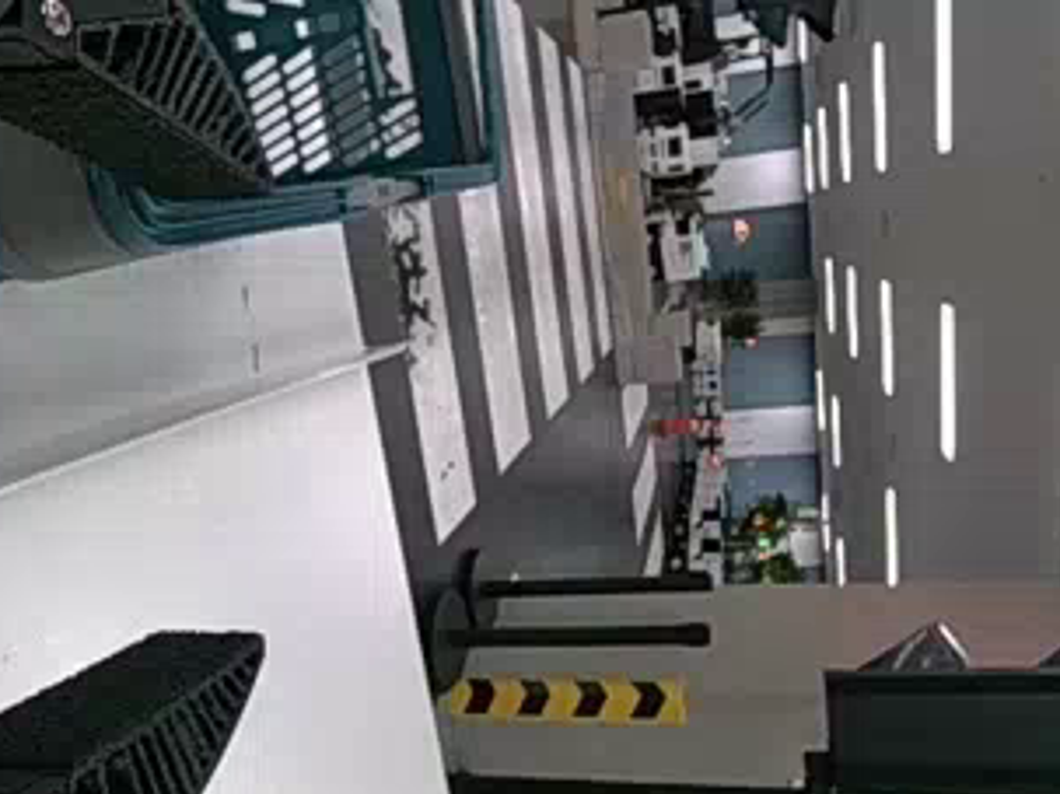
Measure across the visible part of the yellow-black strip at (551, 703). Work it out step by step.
True span ≈ 77.6 cm
Edges: (449, 703), (683, 703)
Span in pixels = 683 - 449 = 234 px
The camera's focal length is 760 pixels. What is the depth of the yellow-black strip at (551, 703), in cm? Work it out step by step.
Depth = focal length · true span / span in pixels = 760 · 77.6 / 234 = 252.0 cm
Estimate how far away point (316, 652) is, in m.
0.501
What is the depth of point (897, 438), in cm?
792.6
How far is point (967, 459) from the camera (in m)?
5.637
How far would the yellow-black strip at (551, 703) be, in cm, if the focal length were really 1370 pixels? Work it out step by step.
Depth = focal length · true span / span in pixels = 1370 · 77.6 / 234 = 454.3 cm
